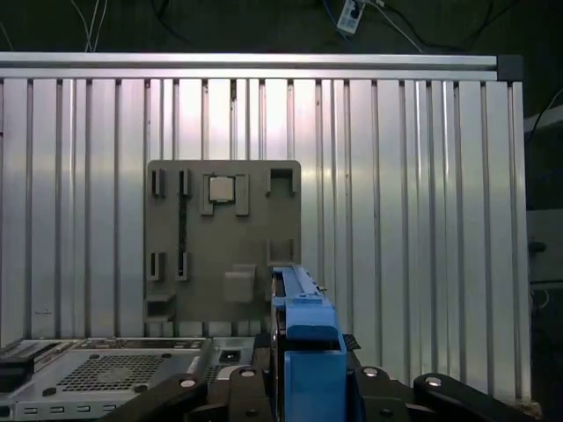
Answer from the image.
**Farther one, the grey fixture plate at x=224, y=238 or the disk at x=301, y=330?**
The more distant is the grey fixture plate.

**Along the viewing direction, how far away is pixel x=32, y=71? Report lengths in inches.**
It's 18.7 inches away.

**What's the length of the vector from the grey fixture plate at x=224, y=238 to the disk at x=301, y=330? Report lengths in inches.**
roughly 14.3 inches

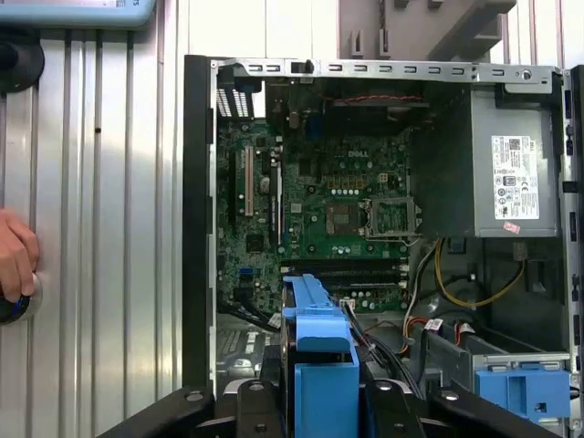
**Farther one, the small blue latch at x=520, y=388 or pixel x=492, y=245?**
The more distant is pixel x=492, y=245.

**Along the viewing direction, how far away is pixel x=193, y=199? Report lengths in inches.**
It's 11.7 inches away.

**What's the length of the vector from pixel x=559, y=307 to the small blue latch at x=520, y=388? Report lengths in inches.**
roughly 3.4 inches

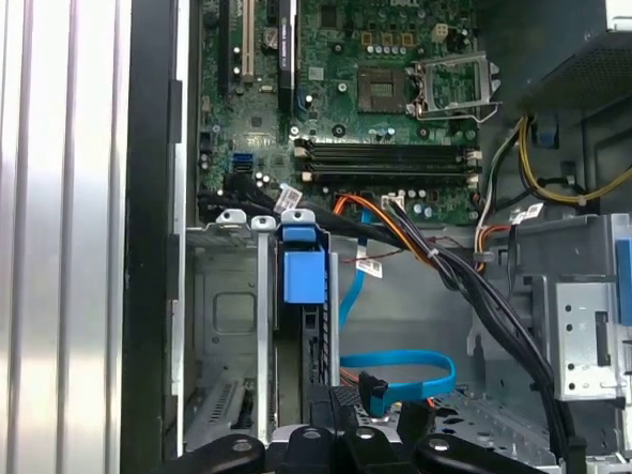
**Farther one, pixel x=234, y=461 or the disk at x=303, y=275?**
The more distant is the disk at x=303, y=275.

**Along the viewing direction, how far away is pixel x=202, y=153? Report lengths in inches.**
It's 13.8 inches away.

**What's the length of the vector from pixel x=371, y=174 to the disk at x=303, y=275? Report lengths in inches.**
roughly 6.0 inches

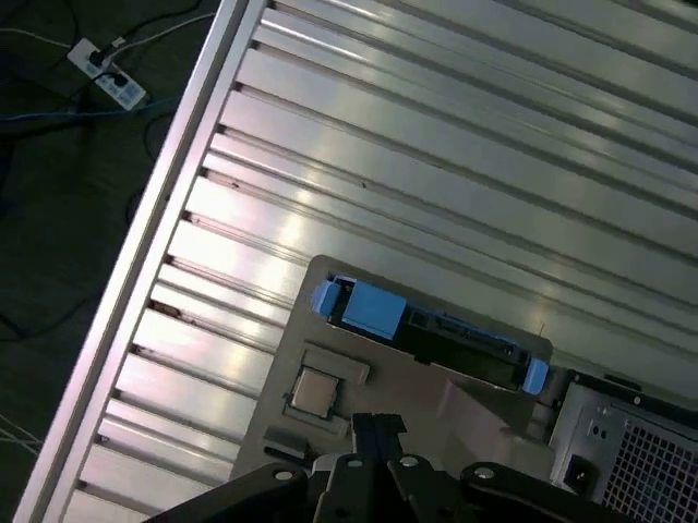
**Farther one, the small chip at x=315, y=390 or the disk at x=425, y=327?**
The more distant is the small chip.

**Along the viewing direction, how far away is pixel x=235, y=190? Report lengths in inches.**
It's 14.4 inches away.

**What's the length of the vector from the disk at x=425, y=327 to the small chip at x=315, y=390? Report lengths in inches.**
roughly 6.4 inches

